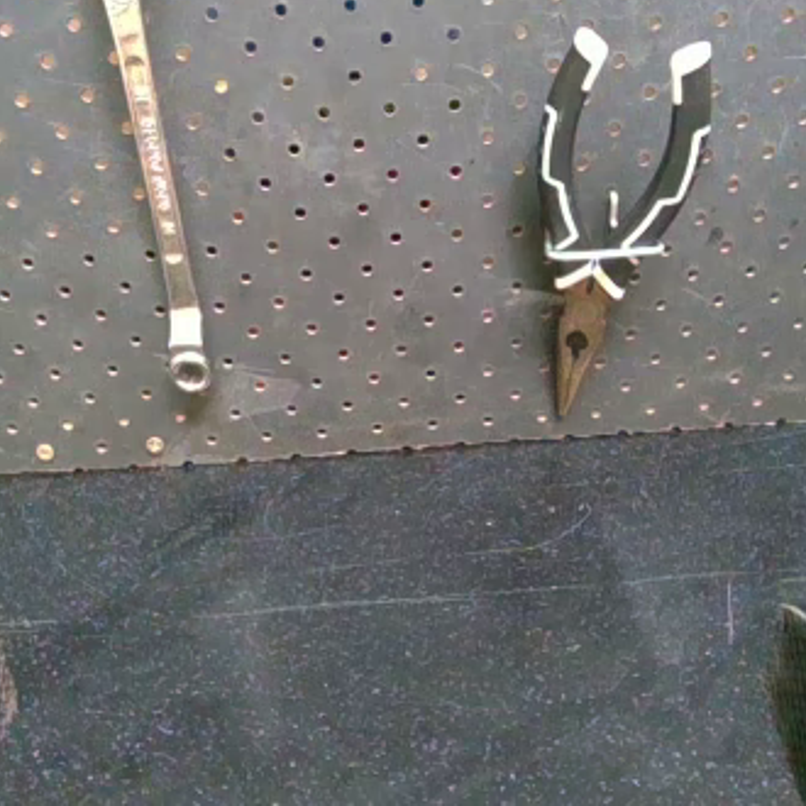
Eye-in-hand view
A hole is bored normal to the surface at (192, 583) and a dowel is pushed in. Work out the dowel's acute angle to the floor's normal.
0°
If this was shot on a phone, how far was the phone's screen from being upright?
34°
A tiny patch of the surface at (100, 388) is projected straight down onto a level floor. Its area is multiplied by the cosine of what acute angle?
85°
